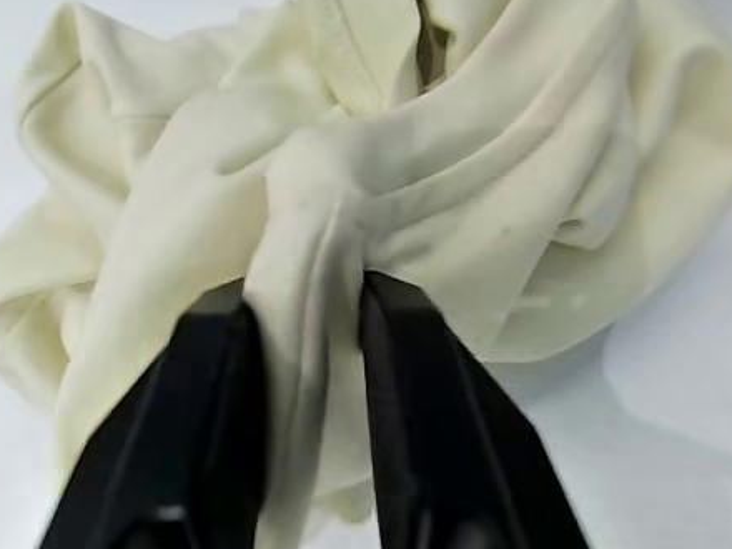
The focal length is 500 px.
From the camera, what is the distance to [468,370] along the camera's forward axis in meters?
0.067

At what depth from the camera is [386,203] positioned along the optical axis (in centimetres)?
9.8

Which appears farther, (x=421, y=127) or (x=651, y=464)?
(x=651, y=464)

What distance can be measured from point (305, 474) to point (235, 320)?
0.029m

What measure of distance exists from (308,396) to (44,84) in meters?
0.154

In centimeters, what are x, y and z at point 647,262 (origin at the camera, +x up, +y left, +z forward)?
(0.3, -7.7, 14.0)

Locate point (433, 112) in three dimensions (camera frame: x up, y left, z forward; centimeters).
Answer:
(3.6, -1.5, 11.2)

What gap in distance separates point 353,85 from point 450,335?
0.288 feet

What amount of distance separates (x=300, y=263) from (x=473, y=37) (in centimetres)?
8.2

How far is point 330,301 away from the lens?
0.081 metres

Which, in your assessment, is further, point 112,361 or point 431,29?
point 431,29

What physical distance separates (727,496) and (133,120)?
0.650 ft

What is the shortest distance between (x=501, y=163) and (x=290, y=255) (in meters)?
0.059

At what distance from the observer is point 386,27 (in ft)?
0.420

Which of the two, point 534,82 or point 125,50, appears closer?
point 534,82

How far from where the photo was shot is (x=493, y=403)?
6.4cm

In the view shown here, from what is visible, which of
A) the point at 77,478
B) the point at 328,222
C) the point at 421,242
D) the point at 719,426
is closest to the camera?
the point at 77,478

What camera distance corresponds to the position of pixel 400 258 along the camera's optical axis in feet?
0.344

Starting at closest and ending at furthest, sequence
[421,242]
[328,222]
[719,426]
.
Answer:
1. [328,222]
2. [421,242]
3. [719,426]

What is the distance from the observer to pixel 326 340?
3.16 inches

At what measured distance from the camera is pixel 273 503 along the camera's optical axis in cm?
7.7

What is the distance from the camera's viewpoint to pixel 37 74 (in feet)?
0.541

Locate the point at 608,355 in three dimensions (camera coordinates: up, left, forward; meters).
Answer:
(-0.024, -0.073, 0.154)
